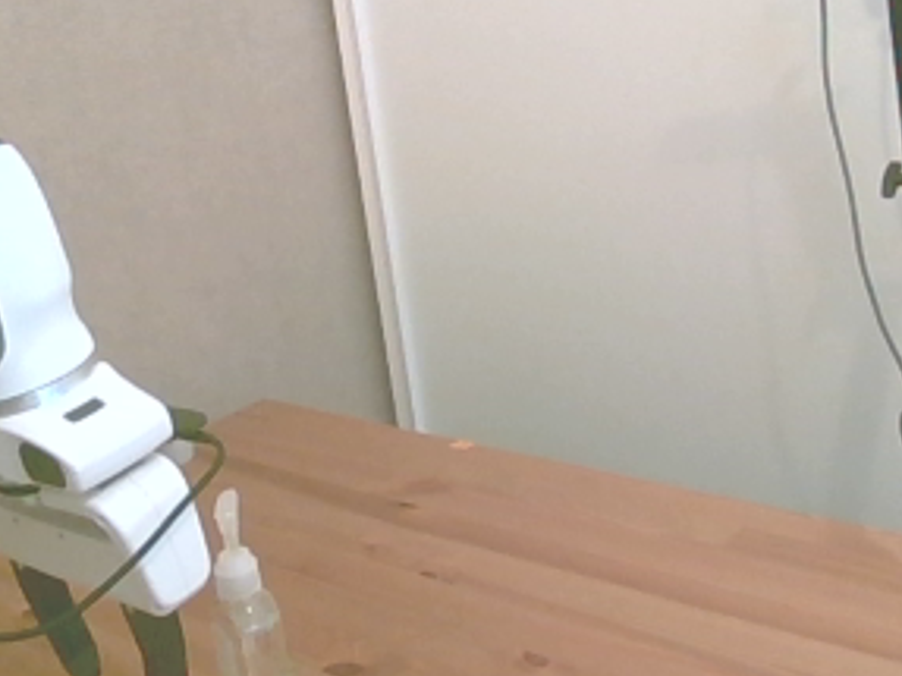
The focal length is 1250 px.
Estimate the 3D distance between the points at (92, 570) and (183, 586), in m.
0.06
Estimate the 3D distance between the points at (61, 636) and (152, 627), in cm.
10.4
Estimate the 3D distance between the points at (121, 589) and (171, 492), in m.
0.07
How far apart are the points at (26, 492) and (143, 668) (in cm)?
12.1
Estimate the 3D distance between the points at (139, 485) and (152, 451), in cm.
2.0
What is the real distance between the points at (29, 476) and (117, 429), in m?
0.05
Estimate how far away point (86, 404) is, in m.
0.65
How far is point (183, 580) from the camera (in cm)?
64.6
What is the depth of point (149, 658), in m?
0.69
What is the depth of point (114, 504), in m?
0.62
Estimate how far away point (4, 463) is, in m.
0.64
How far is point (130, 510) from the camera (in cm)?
62.7
